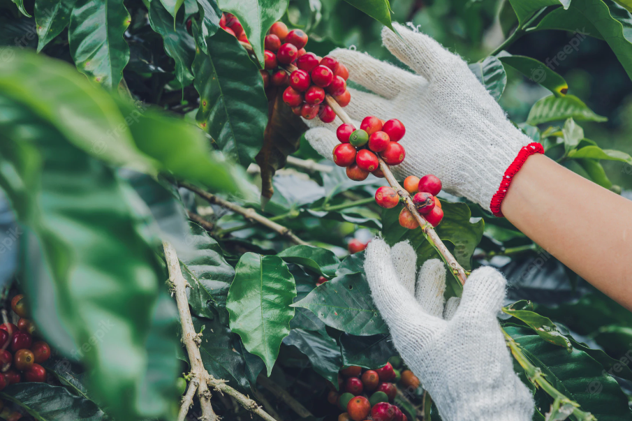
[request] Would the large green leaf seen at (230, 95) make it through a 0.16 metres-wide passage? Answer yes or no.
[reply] Yes
